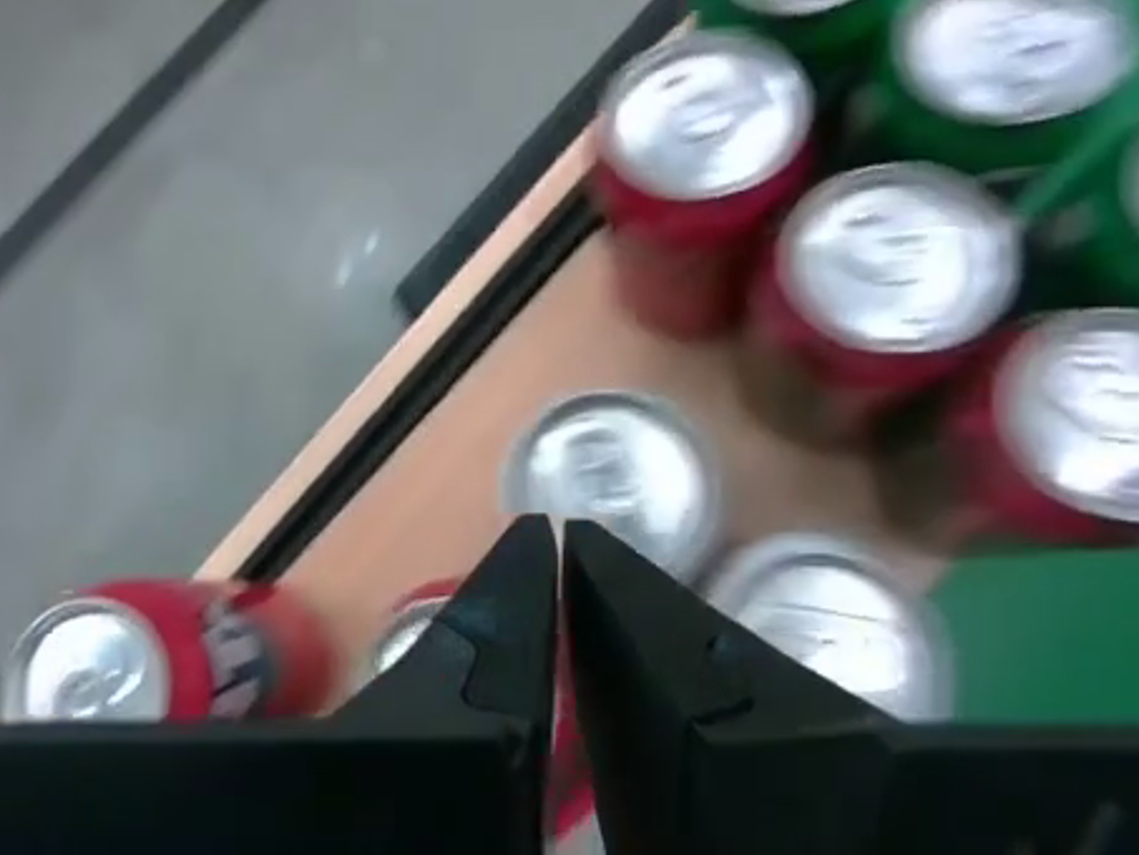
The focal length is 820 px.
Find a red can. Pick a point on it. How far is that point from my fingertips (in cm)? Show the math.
Where the fingertips would meet: at (558, 552), depth ≈ 11.0 cm
Red can: at (886, 285), depth ≈ 21.1 cm
Ahead = object depth - fingertip depth = 21.1 - 11.0 = 10.1 cm
Right of the fingertips ≈ 9.5 cm
Down from the fingertips ≈ -5.1 cm
Total distance = sqrt(ahead^2 + right^2 + down^2) = sqrt(10.1^2 + 9.5^2 + (-5.1)^2) = 14.8 cm
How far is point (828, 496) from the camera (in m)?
0.32
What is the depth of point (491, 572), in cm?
8.6
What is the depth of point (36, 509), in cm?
139.5
